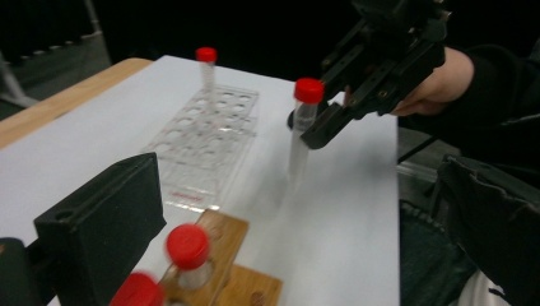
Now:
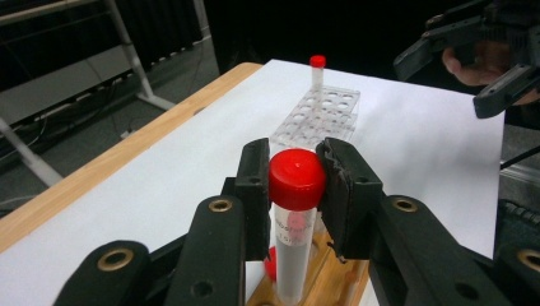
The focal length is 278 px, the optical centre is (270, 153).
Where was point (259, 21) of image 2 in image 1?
[158, 15]
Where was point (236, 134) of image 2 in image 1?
[109, 144]
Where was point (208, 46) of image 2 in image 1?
[101, 41]
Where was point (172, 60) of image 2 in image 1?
[54, 54]
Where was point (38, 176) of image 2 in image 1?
out of view
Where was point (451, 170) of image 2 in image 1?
[355, 175]
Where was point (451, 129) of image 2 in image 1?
[352, 132]
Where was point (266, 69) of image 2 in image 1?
[157, 66]
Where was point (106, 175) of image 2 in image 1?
out of view
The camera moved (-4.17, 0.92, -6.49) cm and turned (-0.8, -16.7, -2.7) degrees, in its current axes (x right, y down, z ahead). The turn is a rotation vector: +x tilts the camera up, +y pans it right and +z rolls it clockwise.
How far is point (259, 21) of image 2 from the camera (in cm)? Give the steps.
Same point in image 1: (158, 15)
Lens distortion: small
Corrected for the turn = (158, 15) rotated by (0.8, 16.7, 2.7) degrees = (250, 16)
Shift in x = 250 - 259 = -9 px, too small to triangulate
Depth ≈ 140.8 cm
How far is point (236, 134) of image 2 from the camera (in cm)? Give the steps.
Same point in image 1: (109, 144)
Lens distortion: small
Corrected for the turn = (109, 144) rotated by (0.8, 16.7, 2.7) degrees = (204, 136)
Shift in x = 204 - 236 = -32 px
Pixels from centre = 204 - 270 = -66 px
Depth = (focal length × move right - pixels from centre × move ahead) / shift = (278 × (-4.17) - (-66) × (-6.49)) / (-32) = (-1159.26 - 428.34) / (-32) = -1587.6 / (-32) = 49.6 cm
